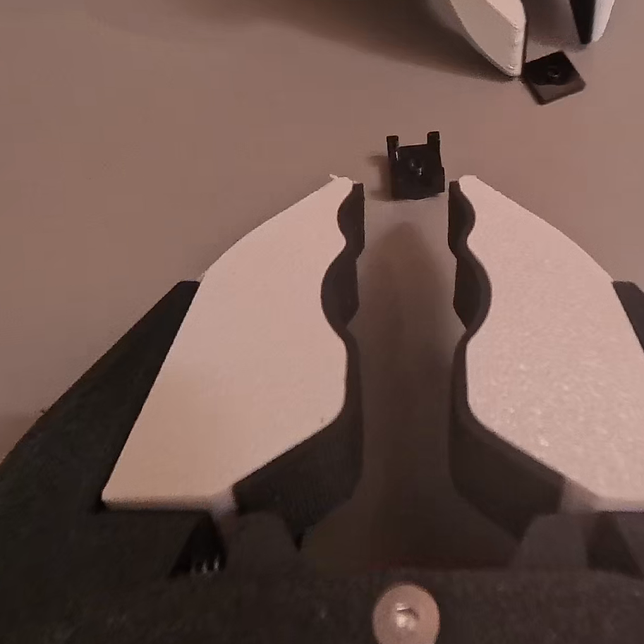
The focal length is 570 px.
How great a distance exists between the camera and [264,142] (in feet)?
0.600

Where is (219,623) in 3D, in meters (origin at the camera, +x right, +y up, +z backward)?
(-0.008, -0.025, -0.057)

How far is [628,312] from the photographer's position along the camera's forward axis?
8.3 centimetres

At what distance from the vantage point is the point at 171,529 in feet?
0.223

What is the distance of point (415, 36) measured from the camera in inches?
7.25

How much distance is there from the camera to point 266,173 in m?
0.180

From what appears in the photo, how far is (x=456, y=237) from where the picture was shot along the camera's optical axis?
118 millimetres

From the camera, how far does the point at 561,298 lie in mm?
87

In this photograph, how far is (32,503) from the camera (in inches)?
2.85

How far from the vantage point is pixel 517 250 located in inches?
3.82
